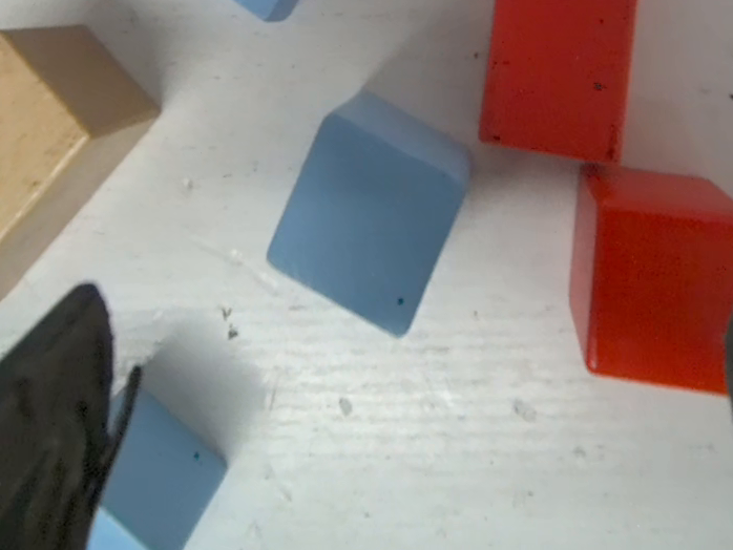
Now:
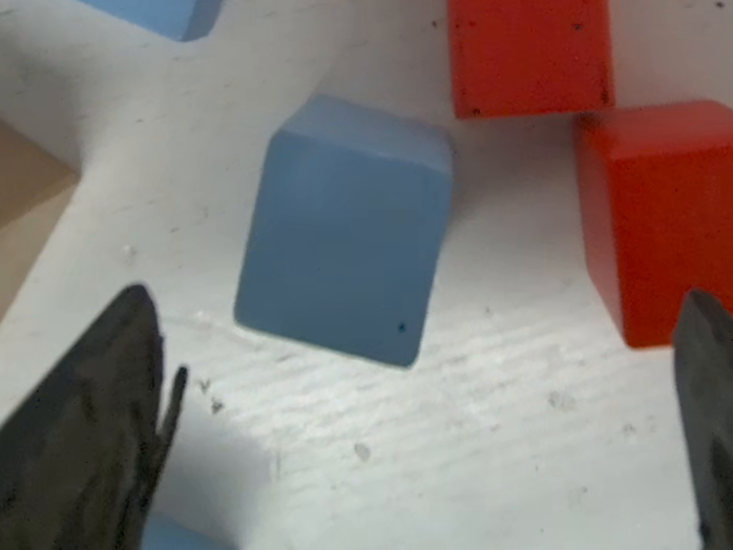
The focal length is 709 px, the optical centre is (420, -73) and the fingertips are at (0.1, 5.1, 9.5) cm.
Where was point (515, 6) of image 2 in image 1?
[546, 56]
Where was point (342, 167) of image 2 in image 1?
[376, 156]
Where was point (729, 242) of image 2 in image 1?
[694, 307]
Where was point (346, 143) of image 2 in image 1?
[383, 137]
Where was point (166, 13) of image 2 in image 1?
out of view
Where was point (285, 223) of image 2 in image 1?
[320, 191]
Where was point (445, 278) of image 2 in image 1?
[443, 275]
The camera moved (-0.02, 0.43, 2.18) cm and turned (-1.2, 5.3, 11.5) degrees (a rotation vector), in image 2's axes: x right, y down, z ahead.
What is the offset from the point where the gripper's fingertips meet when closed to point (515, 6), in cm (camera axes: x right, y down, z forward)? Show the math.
Same point in image 1: (546, 56)
Lens distortion: small, but non-square pixels can throw off triangulation
Depth by eye ~ 12.7 cm
Right of the camera = (x - centre x) * depth / focal length = (515 - 420) * 12.7 / 709 = 1.7 cm
Down from the camera = (y - centre y) * depth / focal length = (6 - (-73)) * 12.7 / 709 = 1.4 cm
From the fingertips = (right, down, depth) - fingertips = (1.7, 1.4, 12.7) - (0.1, 5.1, 9.5) = (1.6, -3.7, 3.2) cm
Between the fingers? no
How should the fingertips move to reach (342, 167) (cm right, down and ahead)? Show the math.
Same point in image 1: (376, 156)
Lens distortion: small, but non-square pixels can throw off triangulation
Depth by eye ~ 11.5 cm
Right of the camera ~ -1.3 cm
Down from the camera ~ 3.6 cm
From the fingertips = (right, down, depth) - fingertips = (-1.3, 3.6, 11.5) - (0.1, 5.1, 9.5) = (-1.4, -1.5, 2.0) cm
Between the fingers? no
